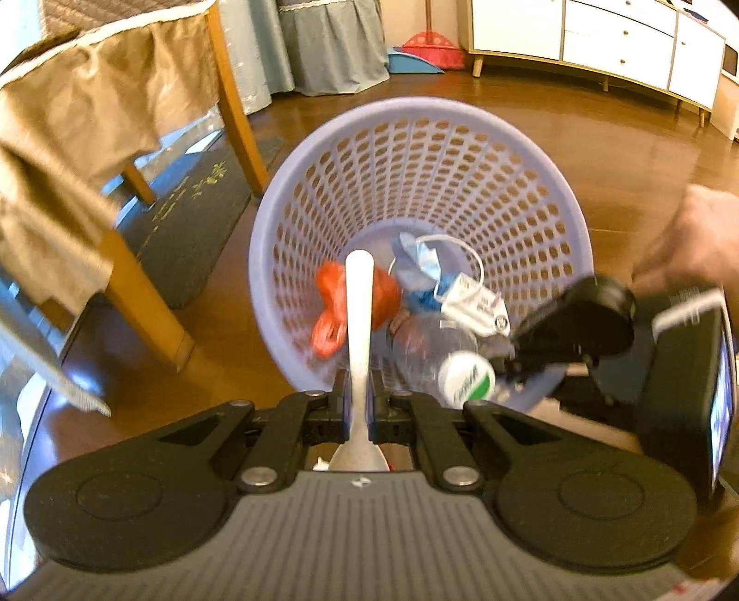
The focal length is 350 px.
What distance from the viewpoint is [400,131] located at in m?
0.245

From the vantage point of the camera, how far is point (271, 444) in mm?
72

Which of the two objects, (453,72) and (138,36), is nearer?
(138,36)

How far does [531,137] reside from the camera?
76.8 cm

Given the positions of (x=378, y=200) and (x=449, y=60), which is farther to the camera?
(x=449, y=60)

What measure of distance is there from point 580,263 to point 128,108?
40.7 cm

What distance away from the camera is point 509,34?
3.230 ft

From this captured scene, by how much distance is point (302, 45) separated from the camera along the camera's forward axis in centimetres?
99.9

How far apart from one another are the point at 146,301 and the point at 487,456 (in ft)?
1.333

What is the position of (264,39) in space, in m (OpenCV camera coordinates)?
(-0.350, -0.921, 0.975)

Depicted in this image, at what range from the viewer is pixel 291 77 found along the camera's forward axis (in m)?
1.127

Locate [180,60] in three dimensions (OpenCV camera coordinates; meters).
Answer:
(-0.221, -0.286, 0.311)

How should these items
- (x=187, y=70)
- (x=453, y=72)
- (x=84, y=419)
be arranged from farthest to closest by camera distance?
(x=453, y=72) → (x=84, y=419) → (x=187, y=70)

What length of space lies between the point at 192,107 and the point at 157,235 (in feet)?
1.346

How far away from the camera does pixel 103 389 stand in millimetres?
422

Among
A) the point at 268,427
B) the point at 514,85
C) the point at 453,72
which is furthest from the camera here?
the point at 453,72

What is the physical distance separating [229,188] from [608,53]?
61.69 inches

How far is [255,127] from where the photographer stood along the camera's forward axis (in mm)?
995

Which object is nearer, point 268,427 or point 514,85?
point 268,427

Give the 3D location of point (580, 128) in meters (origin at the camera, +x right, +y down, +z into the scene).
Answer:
(0.664, -0.503, 0.813)

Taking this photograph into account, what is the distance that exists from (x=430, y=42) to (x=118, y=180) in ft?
4.391

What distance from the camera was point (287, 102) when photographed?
1.138 meters

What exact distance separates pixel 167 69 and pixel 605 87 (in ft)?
5.736
